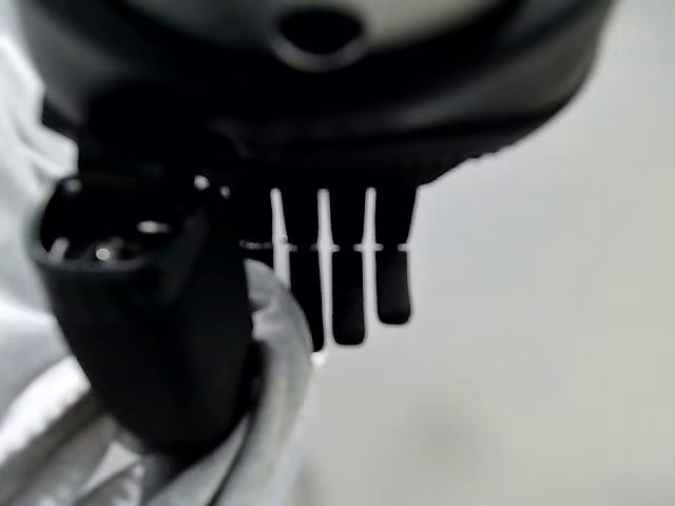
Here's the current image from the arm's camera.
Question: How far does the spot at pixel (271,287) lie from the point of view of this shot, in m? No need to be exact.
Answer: ~0.10 m

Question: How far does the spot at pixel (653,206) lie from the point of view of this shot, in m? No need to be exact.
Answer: ~0.40 m

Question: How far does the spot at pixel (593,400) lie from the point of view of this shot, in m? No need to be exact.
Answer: ~0.36 m

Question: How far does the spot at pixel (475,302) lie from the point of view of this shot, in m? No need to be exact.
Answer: ~0.40 m

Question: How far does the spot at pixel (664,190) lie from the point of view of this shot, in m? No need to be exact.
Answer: ~0.40 m

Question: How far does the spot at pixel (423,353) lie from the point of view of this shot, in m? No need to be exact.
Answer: ~0.40 m

